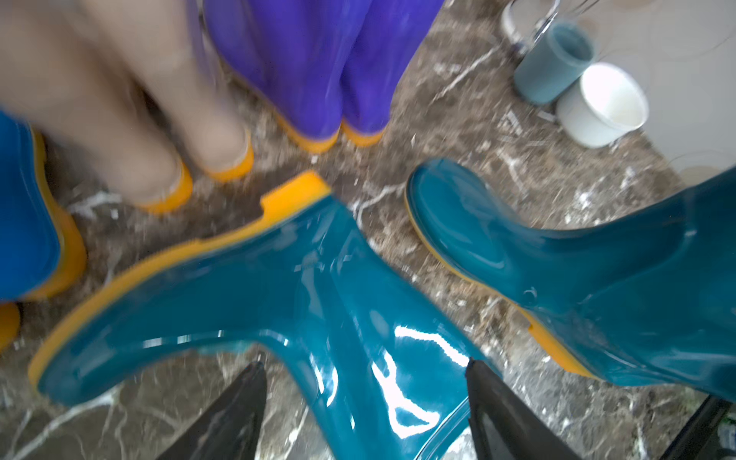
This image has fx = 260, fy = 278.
fingers -> the grey-blue cup located at <561, 56>: lateral, vertical, depth? Roughly is fine.
0.26 meters to the right; 0.13 meters up; 0.34 meters forward
